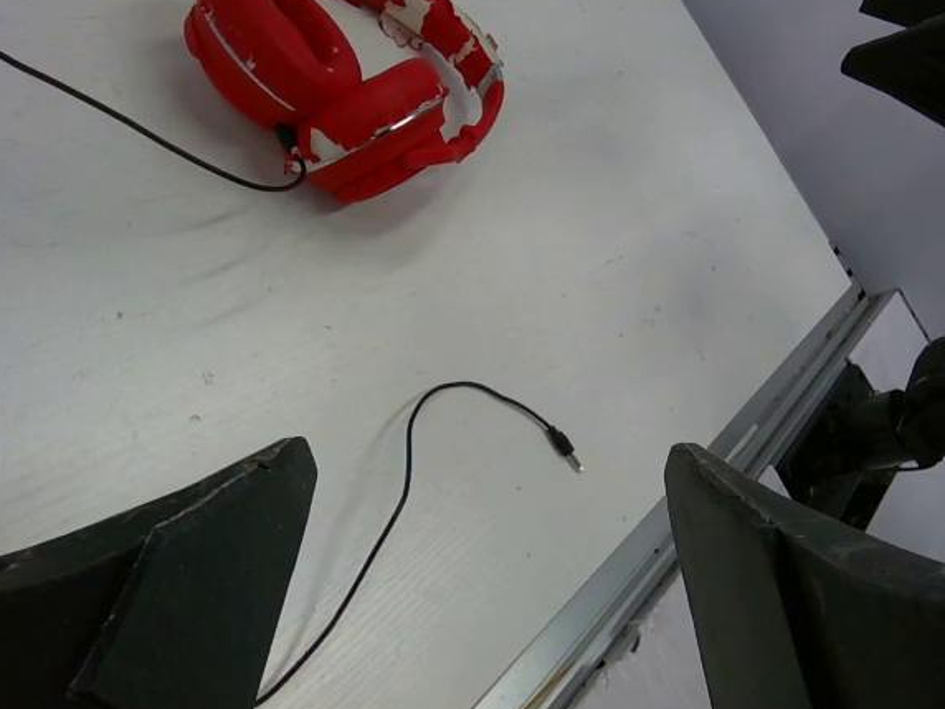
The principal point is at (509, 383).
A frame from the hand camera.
Give the coordinates of the headphones relative to where the fingertips meet when the gripper is closed, in cm, camera axes x right, y down, z forward. (-10.0, -16.4, 13.2)
Give the vector from the gripper fingertips to the earcup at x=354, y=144 in cm, in the camera frame with x right, y down, z forward. (-6.9, -13.1, 16.0)
